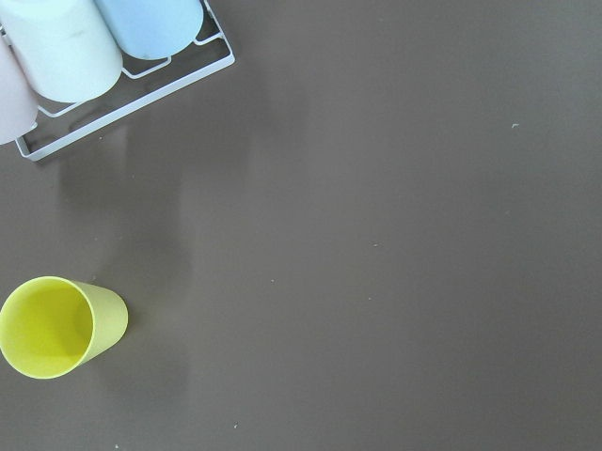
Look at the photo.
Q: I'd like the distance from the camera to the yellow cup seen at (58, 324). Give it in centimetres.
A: 37.1 cm.
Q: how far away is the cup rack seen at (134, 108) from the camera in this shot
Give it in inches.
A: 17.0 in.
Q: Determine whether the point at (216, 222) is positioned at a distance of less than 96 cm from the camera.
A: Yep.
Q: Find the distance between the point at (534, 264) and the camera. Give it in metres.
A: 0.393 m.
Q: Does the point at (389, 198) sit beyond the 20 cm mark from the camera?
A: Yep.
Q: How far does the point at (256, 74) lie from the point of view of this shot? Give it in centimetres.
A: 43.0 cm.
